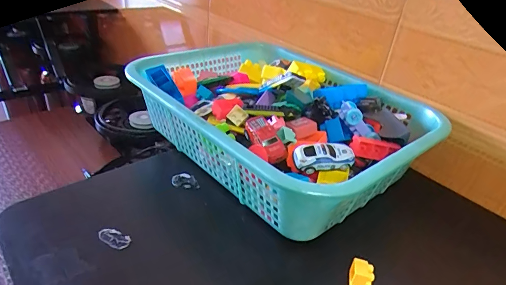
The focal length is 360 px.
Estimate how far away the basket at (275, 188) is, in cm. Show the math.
Edge pixels: (124, 68), (398, 178)
Physical span ≈ 42.4 cm
Span in the image = √((398 - 124)² + (178 - 68)²) = 295 px
Distance from the camera = focal length · physical span / span in the image = 360 · 42.4 / 295 = 51.7 cm
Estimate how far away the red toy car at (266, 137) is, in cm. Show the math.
Edge pixels: (251, 117), (276, 163)
Physical span ≈ 5.9 cm
Span in the image = √((276 - 251)² + (163 - 117)²) = 52 px
Distance from the camera = focal length · physical span / span in the image = 360 · 5.9 / 52 = 40.8 cm
